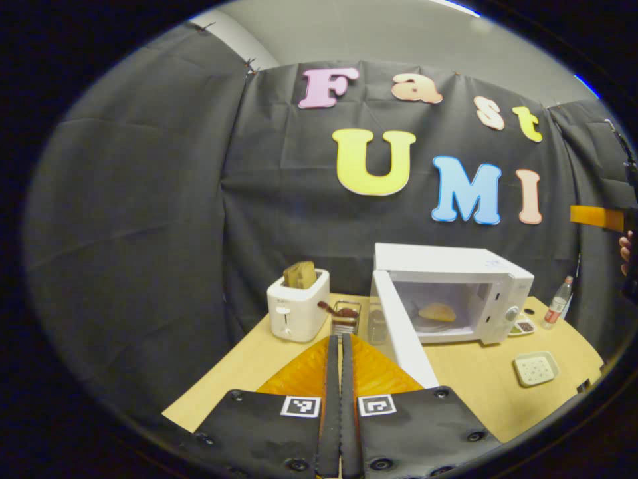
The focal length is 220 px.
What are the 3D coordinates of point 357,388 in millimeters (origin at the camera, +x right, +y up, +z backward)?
(16, -78, -75)

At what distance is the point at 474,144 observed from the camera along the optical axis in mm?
689

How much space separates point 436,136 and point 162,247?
3.910 ft

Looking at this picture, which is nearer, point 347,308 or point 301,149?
point 347,308

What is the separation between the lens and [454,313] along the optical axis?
53.0cm

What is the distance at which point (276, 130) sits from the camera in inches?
32.21

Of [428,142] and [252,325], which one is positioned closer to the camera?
[428,142]

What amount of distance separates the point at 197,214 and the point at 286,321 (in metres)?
0.567

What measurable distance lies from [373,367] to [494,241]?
3.213 feet

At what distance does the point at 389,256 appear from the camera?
53.8 cm

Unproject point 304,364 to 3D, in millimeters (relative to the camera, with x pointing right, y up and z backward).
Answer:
(-10, -80, -100)

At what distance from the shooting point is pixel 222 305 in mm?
847

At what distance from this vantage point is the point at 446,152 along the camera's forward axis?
727mm

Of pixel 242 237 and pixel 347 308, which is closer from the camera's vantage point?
pixel 347 308

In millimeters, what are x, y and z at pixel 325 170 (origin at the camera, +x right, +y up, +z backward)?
(24, 310, -801)

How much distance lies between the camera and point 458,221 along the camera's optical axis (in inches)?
29.21

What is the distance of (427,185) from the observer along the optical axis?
0.753 m

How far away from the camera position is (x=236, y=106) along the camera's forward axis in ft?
2.617

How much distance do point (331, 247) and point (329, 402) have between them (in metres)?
0.764

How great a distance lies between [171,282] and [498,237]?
1.355 metres

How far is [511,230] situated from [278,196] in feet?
3.518
